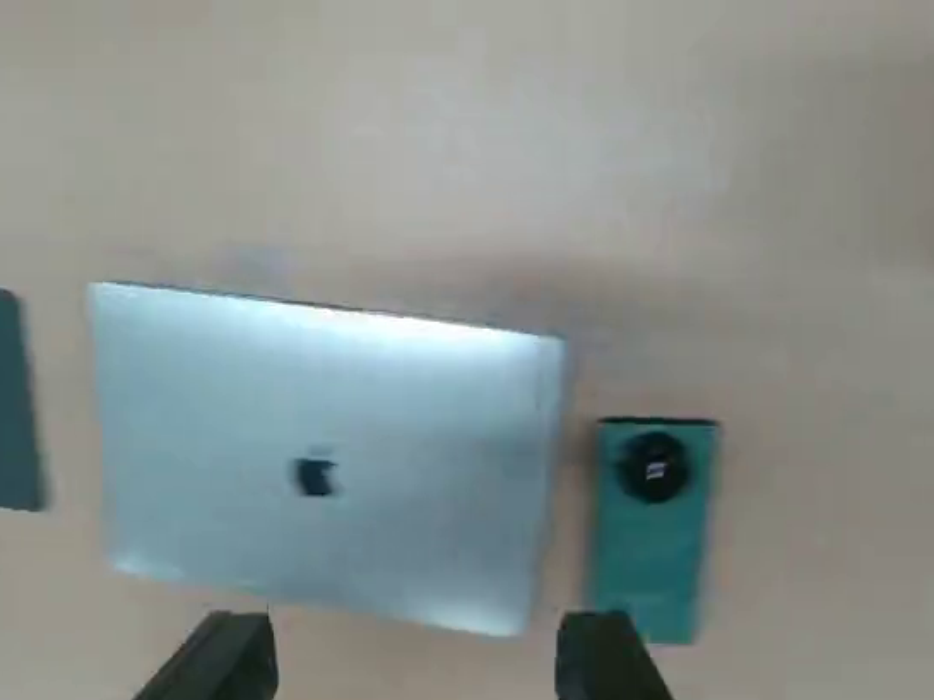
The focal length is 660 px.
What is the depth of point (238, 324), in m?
0.411
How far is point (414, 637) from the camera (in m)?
0.476
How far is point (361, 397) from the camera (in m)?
0.414
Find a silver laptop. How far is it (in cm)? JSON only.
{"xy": [308, 454], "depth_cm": 43.1}
